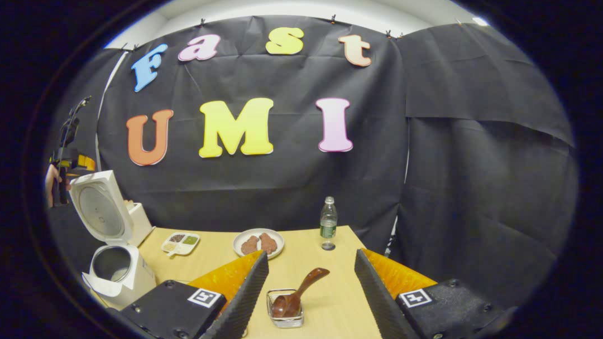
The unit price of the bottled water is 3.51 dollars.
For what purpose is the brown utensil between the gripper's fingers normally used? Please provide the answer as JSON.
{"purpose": "scooping, stirring or serving food"}
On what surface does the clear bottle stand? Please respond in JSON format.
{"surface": "light wooden table"}
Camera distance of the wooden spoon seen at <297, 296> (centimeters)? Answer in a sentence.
From the lens, the wooden spoon seen at <297, 296> is about 28.7 centimeters away.
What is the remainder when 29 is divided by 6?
The remainder when 29 is divided by 6 is 5.
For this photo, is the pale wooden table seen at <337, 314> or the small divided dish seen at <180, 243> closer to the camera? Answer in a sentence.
Of the two, the pale wooden table seen at <337, 314> and the small divided dish seen at <180, 243>, the one nearest the camera is the pale wooden table.
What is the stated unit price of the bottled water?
3.51 dollars
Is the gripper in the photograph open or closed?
The gripper is open.
